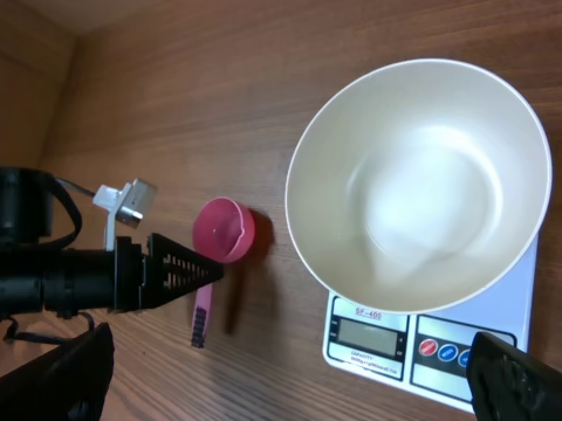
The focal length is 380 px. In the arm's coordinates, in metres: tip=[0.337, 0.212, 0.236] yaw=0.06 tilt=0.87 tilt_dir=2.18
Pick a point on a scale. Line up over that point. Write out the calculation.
Scale: at (434, 344)
Where the gripper would land: (451, 330)
Gap right in the image ≈ -0.014 m
Gap up in the image ≈ -0.010 m
Image right, in the arm's axes = (cos(yaw), sin(yaw)) = (cos(0.06), sin(0.06)) = (0.998, 0.060)
Image up, in the arm's axes = (-sin(yaw), cos(yaw)) = (-0.060, 0.998)
Move = gap right × image right + gap up × image up = -0.014 × (0.998, 0.060) + (-0.010) × (-0.060, 0.998) = (-0.013, -0.011) m
New position = tip + move = (0.337, 0.212) + (-0.013, -0.011) = (0.324, 0.201) m
Distance to move = √((-0.013)² + (-0.011)²) = 0.017 m
Lined up already (within 0.02 m)? 0.017 < 0.02, so yes
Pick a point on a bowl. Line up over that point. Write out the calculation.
Bowl: at (418, 186)
Where the gripper would land: (451, 330)
Gap right in the image ≈ -0.012 m
Gap up in the image ≈ 0.110 m
Image right, in the arm's axes = (cos(yaw), sin(yaw)) = (cos(0.06), sin(0.06)) = (0.998, 0.060)
Image up, in the arm's axes = (-sin(yaw), cos(yaw)) = (-0.060, 0.998)
Move = gap right × image right + gap up × image up = -0.012 × (0.998, 0.060) + 0.110 × (-0.060, 0.998) = (-0.019, 0.109) m
New position = tip + move = (0.337, 0.212) + (-0.019, 0.109) = (0.318, 0.321) m
Distance to move = √((-0.019)² + 0.109²) = 0.111 m
Lined up already (within 0.02 m)? 0.111 ≥ 0.02, so no
